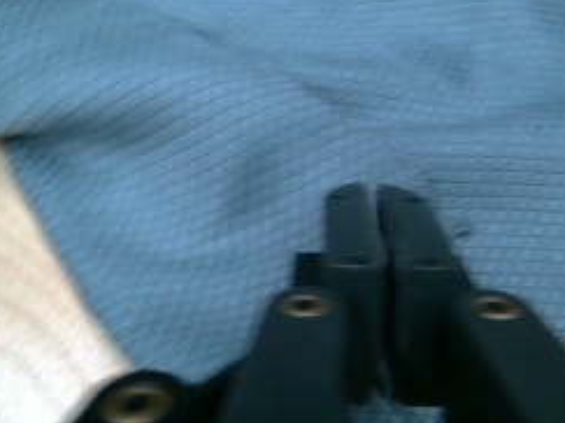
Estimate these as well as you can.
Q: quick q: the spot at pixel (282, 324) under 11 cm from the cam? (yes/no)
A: yes
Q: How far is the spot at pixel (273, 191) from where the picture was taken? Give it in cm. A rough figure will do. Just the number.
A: 10
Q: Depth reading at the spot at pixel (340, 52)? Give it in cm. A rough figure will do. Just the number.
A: 13
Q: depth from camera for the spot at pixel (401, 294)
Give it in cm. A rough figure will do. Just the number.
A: 7
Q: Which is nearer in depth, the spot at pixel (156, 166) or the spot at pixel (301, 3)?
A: spot at pixel (156, 166)
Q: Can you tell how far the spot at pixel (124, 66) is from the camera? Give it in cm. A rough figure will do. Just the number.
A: 11
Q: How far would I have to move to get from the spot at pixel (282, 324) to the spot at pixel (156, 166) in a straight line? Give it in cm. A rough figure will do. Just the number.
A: 6
